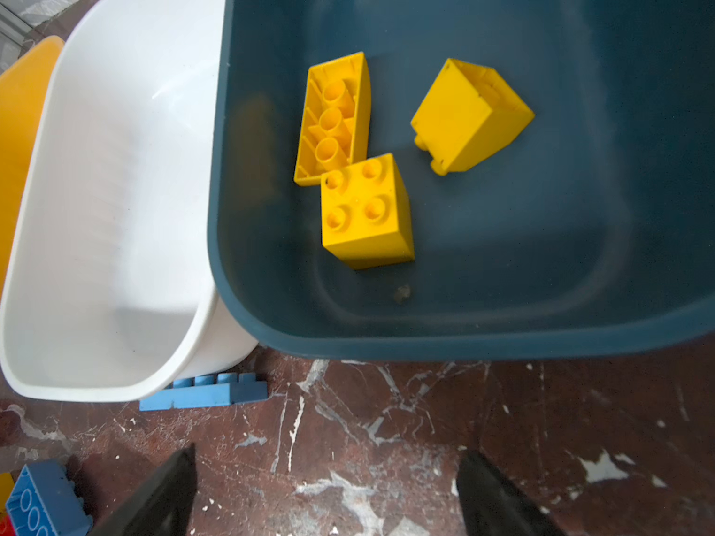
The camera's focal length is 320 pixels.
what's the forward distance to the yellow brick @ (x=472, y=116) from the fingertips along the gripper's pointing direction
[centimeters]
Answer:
Close to 8.0cm.
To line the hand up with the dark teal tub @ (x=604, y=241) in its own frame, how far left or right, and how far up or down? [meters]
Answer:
The gripper should go 0.110m right and 0.046m up.
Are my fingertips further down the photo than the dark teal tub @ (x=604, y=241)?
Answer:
Yes.
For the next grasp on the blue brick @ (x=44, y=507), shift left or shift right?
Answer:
Confirmed: left.
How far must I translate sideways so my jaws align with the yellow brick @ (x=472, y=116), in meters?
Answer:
Just about 0.063m right.
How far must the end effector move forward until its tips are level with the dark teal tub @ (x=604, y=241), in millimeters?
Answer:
Approx. 53mm.
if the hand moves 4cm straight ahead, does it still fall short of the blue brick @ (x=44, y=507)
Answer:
yes
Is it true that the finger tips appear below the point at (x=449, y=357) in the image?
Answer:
Yes.
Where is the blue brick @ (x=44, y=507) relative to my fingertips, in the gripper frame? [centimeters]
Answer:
Move 18.0cm left, 12.8cm down and 6.3cm forward.
